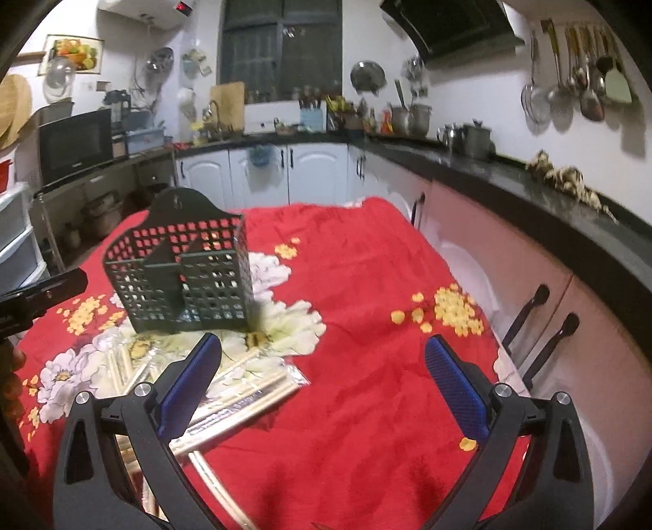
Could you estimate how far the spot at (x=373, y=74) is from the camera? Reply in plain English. Its depth is about 162.7 centimetres.
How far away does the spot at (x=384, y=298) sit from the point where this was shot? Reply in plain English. About 31.4 centimetres.
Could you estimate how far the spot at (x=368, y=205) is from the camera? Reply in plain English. I'd estimate 61.7 centimetres.
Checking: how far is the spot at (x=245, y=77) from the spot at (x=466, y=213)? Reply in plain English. My estimate is 236.3 centimetres.
